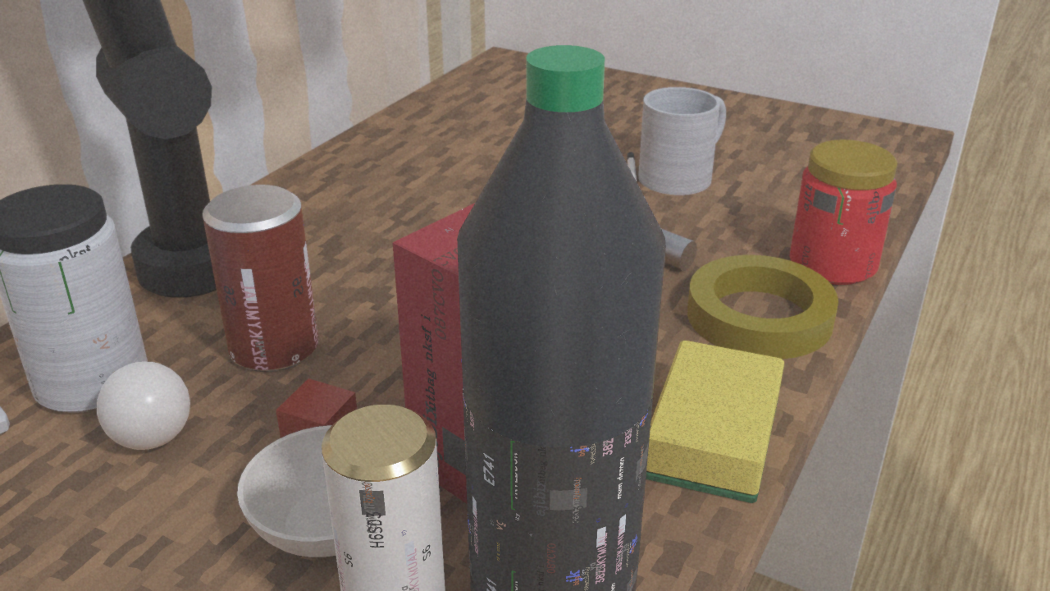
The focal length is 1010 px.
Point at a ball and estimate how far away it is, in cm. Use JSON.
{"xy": [143, 405], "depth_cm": 63.2}
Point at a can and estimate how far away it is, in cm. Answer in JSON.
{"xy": [262, 277], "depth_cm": 69.0}
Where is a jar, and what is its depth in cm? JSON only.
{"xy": [844, 210], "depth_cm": 79.8}
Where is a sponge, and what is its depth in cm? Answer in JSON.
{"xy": [714, 421], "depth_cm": 63.4}
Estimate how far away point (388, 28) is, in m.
1.327
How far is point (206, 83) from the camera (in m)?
0.751
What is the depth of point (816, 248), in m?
0.826
